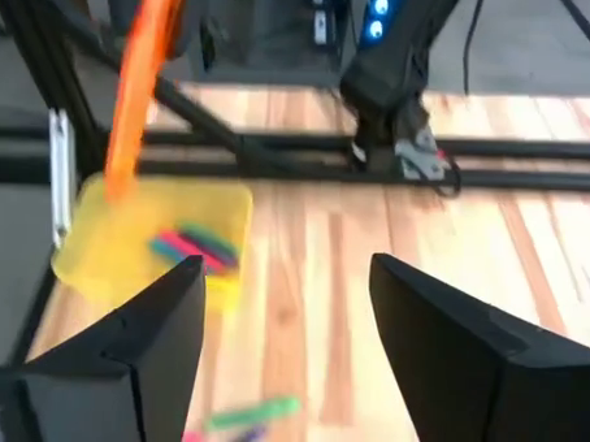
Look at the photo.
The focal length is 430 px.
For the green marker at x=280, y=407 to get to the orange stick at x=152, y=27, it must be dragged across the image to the left.
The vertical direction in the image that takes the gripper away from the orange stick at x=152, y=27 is down.
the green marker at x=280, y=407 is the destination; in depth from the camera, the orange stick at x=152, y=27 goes farther
